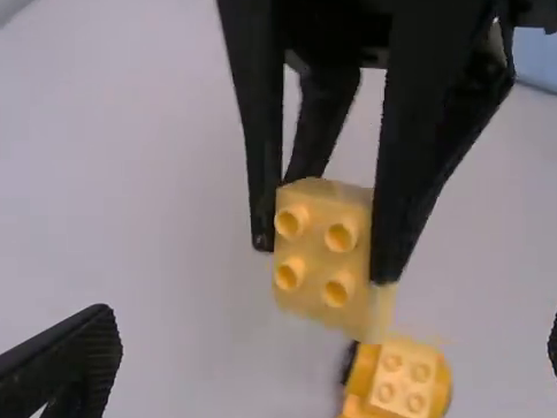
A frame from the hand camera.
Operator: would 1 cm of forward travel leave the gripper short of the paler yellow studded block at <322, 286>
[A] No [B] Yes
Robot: B
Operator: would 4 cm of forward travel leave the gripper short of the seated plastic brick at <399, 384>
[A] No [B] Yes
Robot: B
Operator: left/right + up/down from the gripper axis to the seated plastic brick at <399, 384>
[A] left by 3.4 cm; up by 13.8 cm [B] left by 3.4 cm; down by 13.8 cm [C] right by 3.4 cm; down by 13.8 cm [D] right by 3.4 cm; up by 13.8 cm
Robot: C
